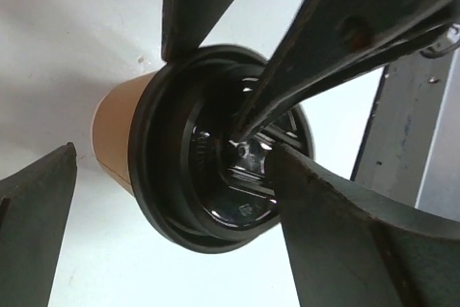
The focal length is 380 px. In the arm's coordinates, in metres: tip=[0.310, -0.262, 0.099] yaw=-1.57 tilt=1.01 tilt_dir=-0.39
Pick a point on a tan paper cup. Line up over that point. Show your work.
Tan paper cup: at (114, 112)
Going straight down, the gripper lands at: (172, 155)
Offset right in the picture ≈ -0.004 m
Offset up in the picture ≈ 0.017 m
Picture right, in the arm's axes = (cos(yaw), sin(yaw)) = (cos(-1.57), sin(-1.57)) = (0.001, -1.000)
Picture up, in the arm's axes = (-sin(yaw), cos(yaw)) = (1.000, 0.001)
Move = offset right × picture right + offset up × picture up = -0.004 × (0.001, -1.000) + 0.017 × (1.000, 0.001) = (0.017, 0.004) m
Goal = tip + move = (0.310, -0.262) + (0.017, 0.004) = (0.327, -0.258) m
Distance to move = √(0.017² + 0.004²) = 0.017 m
Lined up to begin with (within 0.02 m)? 0.017 < 0.02, so yes
